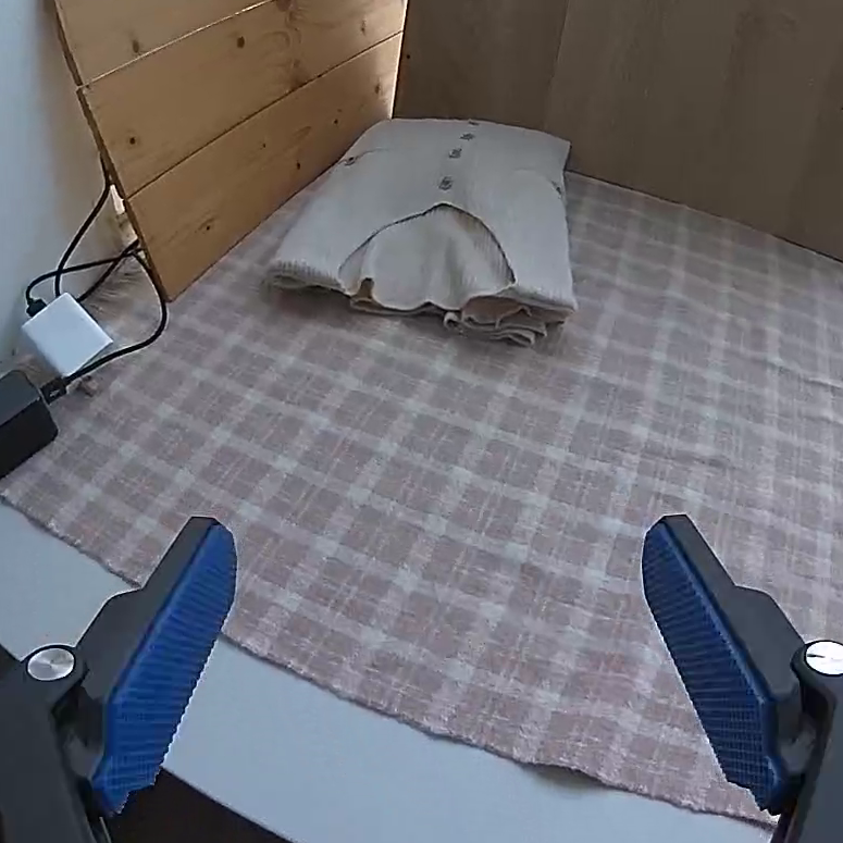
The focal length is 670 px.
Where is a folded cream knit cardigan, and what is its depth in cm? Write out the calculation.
Position in the image: (439, 238)
Opposite edges: (308, 188), (569, 247)
Apparent span = √((569 - 308)² + (247 - 188)²) = 268 px
Actual span ≈ 19.4 cm
Distance = focal length · actual span / apparent span = 670 · 19.4 / 268 = 48.5 cm
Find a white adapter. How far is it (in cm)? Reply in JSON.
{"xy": [64, 338], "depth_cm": 34.6}
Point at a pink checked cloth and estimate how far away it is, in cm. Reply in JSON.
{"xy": [559, 456], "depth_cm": 34.5}
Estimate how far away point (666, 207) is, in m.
0.543
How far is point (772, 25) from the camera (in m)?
0.477
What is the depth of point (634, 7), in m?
0.518
